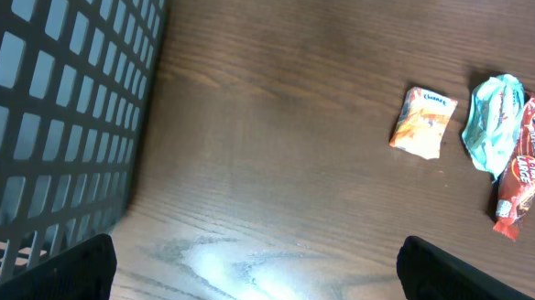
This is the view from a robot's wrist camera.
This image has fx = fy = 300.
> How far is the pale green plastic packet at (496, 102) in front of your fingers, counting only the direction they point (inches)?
10.0 inches
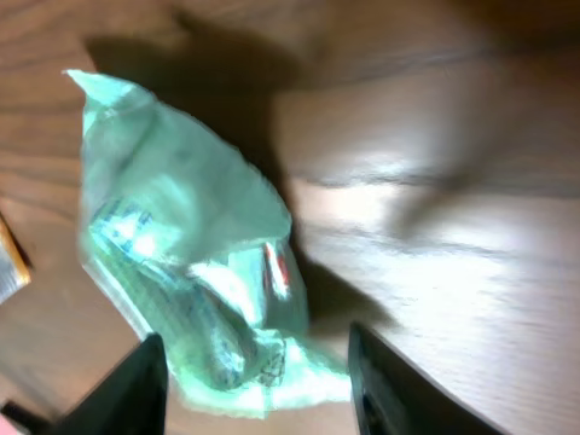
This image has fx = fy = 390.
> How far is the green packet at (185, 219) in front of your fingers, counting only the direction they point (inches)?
0.5 inches
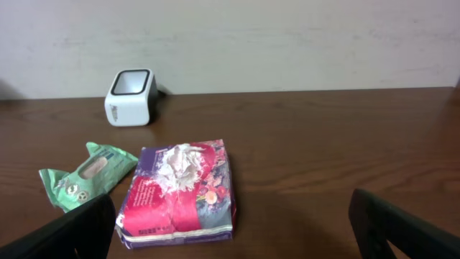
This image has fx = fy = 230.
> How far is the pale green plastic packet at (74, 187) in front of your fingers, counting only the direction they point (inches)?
6.1 inches
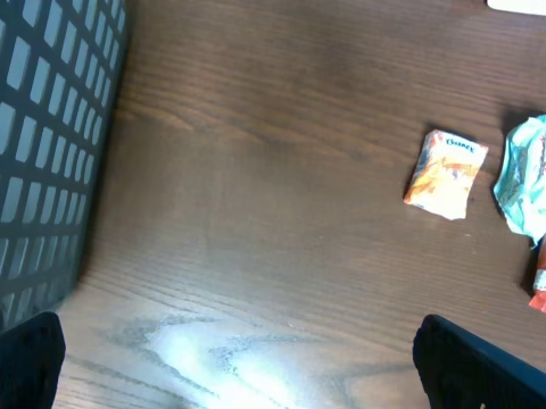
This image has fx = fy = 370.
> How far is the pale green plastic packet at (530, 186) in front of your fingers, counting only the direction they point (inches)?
9.2 inches
